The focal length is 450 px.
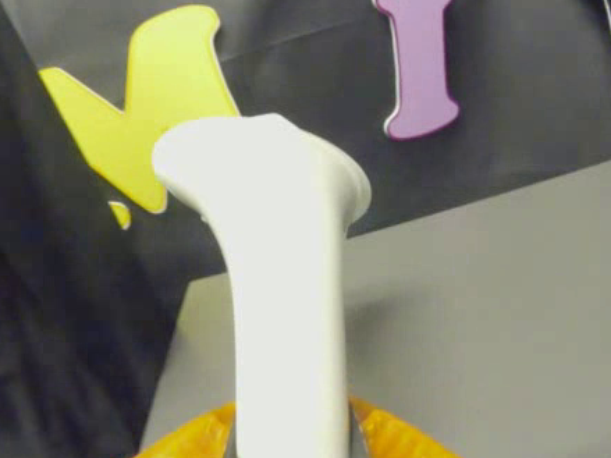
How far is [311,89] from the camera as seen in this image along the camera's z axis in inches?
25.18

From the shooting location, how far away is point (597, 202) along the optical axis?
13.70 inches

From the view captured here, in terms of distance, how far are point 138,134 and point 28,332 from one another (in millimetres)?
483

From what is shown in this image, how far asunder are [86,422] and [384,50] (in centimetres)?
63.7

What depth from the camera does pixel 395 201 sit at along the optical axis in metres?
0.734

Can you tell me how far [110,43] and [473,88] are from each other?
22.21 inches

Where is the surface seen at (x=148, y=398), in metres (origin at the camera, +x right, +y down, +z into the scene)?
(-0.121, 0.151, 0.309)

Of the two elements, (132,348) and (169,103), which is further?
(169,103)

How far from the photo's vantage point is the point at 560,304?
0.263 meters

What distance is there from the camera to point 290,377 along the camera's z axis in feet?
0.404

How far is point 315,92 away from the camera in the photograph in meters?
0.641

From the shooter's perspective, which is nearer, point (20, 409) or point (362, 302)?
point (20, 409)

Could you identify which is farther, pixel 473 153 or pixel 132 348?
pixel 473 153

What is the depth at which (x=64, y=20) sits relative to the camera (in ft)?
1.804

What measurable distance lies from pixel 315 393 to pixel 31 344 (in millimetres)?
199

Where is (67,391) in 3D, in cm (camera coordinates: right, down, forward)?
(-15.1, 11.9, 23.8)

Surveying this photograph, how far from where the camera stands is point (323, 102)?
0.649 meters

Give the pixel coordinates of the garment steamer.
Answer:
(283, 345)
